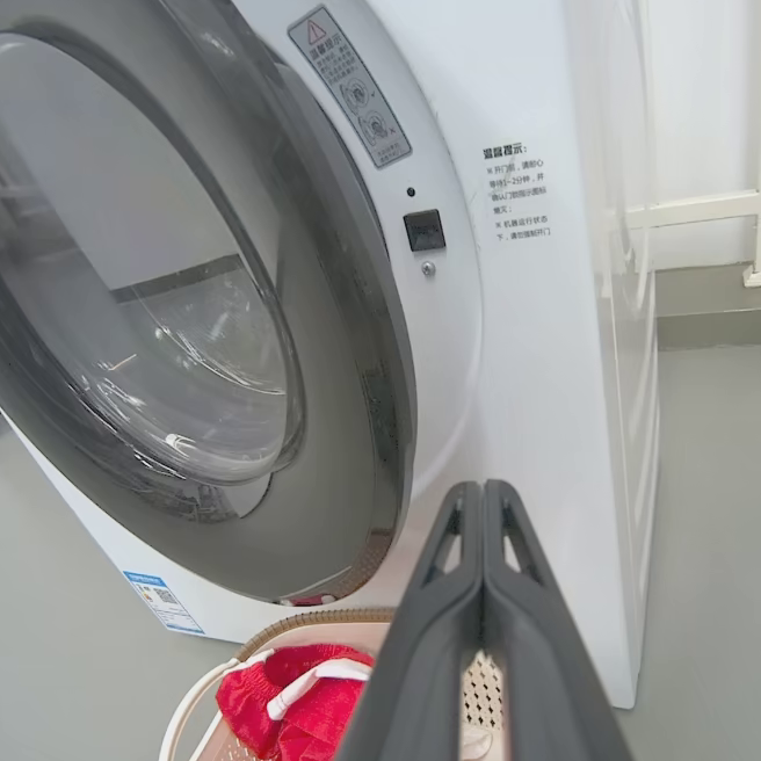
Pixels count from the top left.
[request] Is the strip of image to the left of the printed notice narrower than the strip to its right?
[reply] no
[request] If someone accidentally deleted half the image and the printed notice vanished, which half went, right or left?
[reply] right
